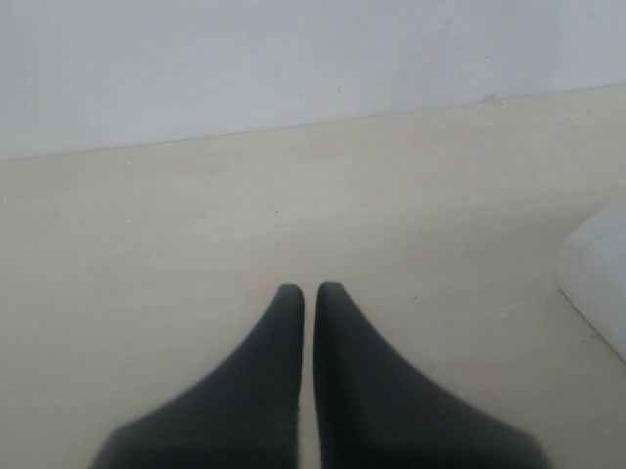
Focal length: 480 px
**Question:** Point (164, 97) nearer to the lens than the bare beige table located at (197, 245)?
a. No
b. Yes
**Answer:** a.

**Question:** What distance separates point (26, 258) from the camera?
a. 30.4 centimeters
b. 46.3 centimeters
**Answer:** b.

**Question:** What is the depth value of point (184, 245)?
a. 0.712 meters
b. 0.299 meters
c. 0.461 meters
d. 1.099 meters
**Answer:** c.

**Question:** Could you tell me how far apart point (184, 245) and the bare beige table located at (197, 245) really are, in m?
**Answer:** 0.013 meters

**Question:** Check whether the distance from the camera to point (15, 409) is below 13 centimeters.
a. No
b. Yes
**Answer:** a.

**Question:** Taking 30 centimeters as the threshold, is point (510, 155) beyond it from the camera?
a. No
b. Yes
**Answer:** b.

